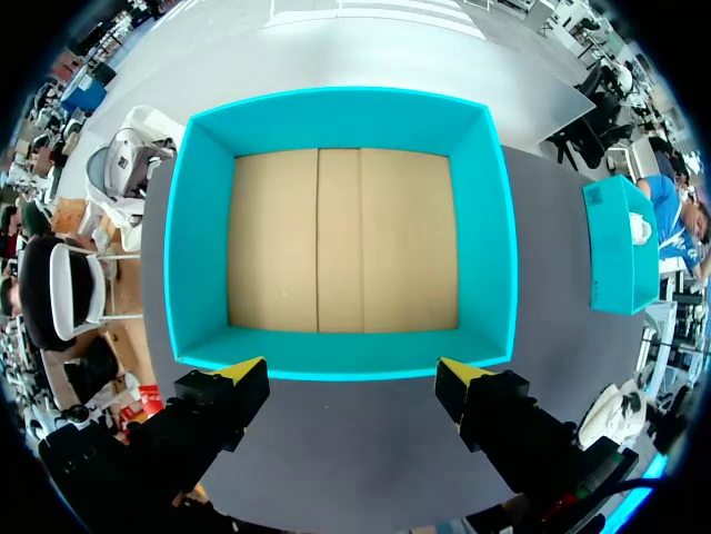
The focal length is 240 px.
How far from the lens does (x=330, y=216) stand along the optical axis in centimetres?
33.1

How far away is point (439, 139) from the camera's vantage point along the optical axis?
28.7cm

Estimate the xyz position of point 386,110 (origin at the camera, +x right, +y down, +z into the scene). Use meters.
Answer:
(0.039, -0.194, 0.233)

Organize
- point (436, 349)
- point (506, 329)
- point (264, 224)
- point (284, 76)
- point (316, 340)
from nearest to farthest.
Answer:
point (506, 329), point (436, 349), point (316, 340), point (264, 224), point (284, 76)

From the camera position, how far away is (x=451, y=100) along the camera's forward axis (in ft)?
0.647

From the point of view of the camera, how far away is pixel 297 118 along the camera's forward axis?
9.64 inches

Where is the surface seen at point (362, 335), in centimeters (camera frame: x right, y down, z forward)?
(1.3, 8.7, 31.9)

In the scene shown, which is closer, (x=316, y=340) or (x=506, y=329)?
(x=506, y=329)

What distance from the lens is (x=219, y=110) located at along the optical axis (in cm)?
19.7

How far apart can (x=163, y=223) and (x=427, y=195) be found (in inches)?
18.65

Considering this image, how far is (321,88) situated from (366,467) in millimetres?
597

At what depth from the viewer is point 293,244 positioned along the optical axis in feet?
1.086

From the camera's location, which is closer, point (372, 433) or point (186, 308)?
point (186, 308)

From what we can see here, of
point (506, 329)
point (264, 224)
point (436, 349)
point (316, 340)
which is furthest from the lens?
point (264, 224)

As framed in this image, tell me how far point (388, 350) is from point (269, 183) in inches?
11.56

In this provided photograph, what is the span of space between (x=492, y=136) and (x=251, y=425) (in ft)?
1.878

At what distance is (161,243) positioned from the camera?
333 mm

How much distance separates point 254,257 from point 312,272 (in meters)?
0.092

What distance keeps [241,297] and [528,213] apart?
0.520m

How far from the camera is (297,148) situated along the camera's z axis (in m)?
0.325

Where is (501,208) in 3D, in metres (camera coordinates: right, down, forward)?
(0.160, -0.069, 0.211)

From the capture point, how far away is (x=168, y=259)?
19.6cm
